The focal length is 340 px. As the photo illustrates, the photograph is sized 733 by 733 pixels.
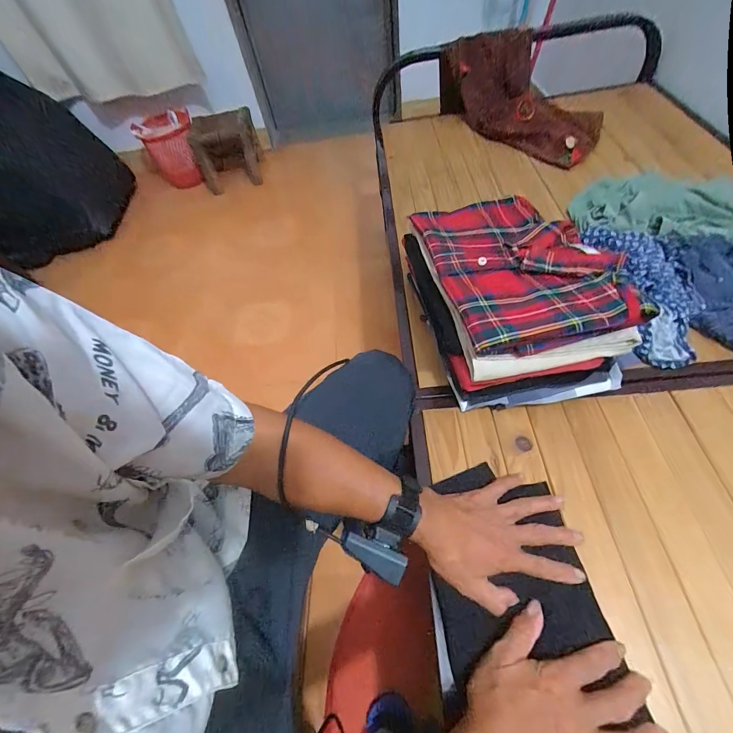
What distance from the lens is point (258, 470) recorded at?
33.9 cm

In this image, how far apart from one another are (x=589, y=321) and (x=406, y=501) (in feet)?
0.966

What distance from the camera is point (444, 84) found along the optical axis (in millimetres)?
1261

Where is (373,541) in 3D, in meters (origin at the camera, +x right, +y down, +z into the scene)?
(0.007, 0.184, 0.359)

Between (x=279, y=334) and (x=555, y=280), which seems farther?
(x=279, y=334)

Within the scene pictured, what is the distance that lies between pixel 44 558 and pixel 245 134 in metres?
1.859

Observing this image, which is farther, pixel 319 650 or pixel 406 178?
pixel 406 178

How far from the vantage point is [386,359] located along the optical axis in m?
0.507

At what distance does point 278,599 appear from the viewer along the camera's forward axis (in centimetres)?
37.5

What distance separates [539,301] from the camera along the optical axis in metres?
0.431

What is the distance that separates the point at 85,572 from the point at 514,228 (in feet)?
2.094

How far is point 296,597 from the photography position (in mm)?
383

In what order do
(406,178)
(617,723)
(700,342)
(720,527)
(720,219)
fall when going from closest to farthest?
(617,723)
(720,527)
(700,342)
(720,219)
(406,178)

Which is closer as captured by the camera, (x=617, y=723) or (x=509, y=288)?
(x=617, y=723)

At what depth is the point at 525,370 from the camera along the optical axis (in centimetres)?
42.9

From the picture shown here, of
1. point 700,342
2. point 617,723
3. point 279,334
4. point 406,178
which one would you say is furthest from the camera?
point 279,334

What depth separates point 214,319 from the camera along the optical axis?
5.403 feet

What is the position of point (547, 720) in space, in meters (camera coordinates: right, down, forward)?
(0.155, 0.303, 0.292)

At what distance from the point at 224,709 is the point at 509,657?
10.69 inches

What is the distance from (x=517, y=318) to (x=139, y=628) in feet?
1.479

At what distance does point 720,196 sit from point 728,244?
0.148 m

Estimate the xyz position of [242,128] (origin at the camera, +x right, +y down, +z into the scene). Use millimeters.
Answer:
(-565, -1087, 1553)

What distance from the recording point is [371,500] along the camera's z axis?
347 millimetres
